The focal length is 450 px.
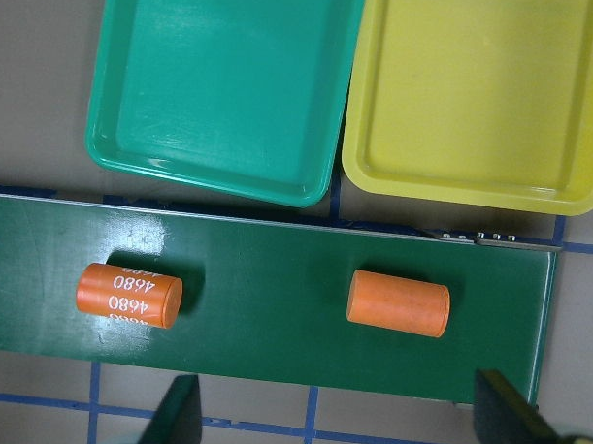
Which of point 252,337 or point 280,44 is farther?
point 280,44

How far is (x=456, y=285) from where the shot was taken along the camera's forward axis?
1.355 ft

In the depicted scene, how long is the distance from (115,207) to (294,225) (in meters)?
0.167

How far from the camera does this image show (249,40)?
0.460 m

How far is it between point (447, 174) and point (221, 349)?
0.287m

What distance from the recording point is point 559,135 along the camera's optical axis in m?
0.456

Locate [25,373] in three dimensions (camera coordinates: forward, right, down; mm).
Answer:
(515, -308, 173)

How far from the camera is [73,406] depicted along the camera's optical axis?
516mm

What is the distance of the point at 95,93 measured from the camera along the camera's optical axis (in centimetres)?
45.3

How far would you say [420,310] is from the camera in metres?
0.394

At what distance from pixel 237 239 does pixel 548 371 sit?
36.6 cm

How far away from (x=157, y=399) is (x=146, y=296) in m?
0.175

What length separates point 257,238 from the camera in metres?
0.417

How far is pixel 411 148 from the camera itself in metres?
0.465

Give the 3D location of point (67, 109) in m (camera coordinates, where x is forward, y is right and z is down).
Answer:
(0.480, -0.243, -0.120)

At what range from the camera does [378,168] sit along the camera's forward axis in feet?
1.533

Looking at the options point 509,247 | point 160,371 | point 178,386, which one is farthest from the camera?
point 160,371

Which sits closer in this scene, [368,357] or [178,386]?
[178,386]

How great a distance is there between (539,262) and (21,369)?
0.558m

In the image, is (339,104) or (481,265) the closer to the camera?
(481,265)

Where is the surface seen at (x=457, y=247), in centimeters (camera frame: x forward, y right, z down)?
(40.9, 14.6, 2.3)

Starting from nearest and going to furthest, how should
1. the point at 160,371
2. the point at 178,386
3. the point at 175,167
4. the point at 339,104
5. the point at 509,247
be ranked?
the point at 178,386 → the point at 509,247 → the point at 339,104 → the point at 175,167 → the point at 160,371

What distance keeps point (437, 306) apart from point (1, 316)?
412 millimetres
